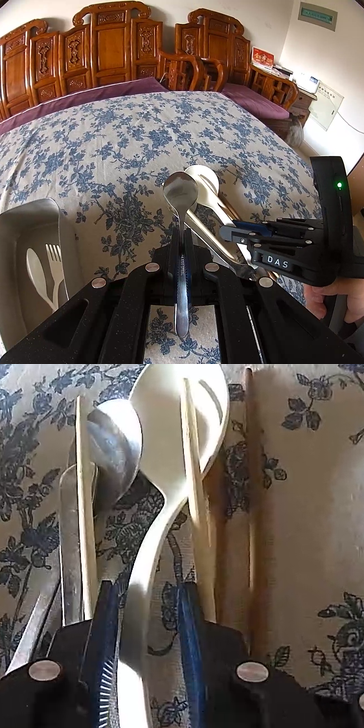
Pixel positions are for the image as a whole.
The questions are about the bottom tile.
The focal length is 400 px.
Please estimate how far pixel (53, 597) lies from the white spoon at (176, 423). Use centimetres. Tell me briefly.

Close to 8.7 centimetres.

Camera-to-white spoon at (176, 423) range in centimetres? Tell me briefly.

Roughly 15.8 centimetres.

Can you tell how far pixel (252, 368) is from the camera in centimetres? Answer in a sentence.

The depth is 17.6 centimetres.

